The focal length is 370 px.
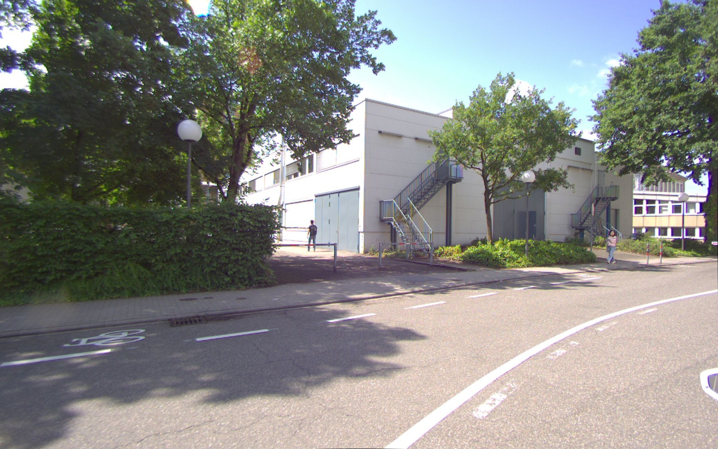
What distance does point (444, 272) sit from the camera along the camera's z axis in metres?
12.1

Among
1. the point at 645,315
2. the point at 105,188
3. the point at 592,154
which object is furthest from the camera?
the point at 592,154

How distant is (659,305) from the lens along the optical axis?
23.9ft

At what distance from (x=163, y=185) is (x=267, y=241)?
5.90m

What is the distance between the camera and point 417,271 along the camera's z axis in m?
12.3

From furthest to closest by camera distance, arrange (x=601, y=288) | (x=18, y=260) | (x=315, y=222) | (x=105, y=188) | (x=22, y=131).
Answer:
(x=315, y=222) → (x=105, y=188) → (x=22, y=131) → (x=601, y=288) → (x=18, y=260)

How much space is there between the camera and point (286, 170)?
30.2 metres

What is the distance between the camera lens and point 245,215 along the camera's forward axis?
8991 mm

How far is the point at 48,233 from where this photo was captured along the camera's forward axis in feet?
23.3

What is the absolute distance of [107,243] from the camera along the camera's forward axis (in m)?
7.80

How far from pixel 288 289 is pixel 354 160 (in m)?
12.6

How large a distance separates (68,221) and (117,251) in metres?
1.01

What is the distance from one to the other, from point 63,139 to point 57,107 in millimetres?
1873

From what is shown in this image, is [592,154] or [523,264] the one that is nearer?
[523,264]

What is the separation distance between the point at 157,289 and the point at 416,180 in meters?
15.6

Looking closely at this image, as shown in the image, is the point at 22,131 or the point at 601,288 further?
the point at 22,131

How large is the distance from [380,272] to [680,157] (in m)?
22.6

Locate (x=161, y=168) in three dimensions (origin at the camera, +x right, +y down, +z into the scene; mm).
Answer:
(-7590, -2142, 13946)

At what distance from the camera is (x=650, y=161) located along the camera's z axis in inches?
1012

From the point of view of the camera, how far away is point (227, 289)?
859 cm

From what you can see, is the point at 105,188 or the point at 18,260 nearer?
the point at 18,260

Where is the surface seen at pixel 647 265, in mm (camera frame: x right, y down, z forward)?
(12318, 1590, 15841)

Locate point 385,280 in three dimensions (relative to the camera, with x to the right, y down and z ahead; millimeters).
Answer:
(655, 1404, 10175)
